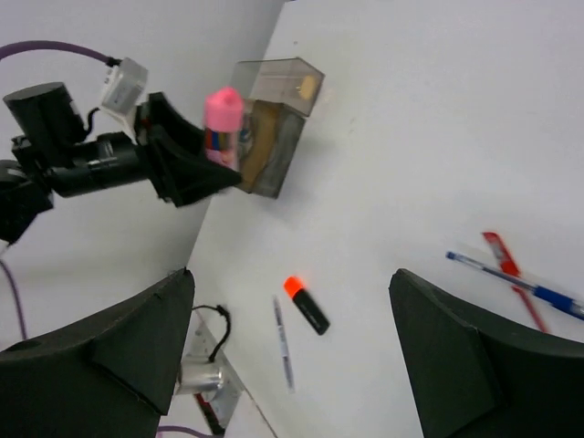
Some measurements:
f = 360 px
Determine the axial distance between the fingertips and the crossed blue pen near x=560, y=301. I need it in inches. 2.6 inches
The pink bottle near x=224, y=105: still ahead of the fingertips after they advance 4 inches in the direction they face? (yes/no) Yes
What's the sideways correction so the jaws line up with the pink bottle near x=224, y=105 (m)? Left: 0.076 metres
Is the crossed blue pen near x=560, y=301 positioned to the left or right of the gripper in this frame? Right
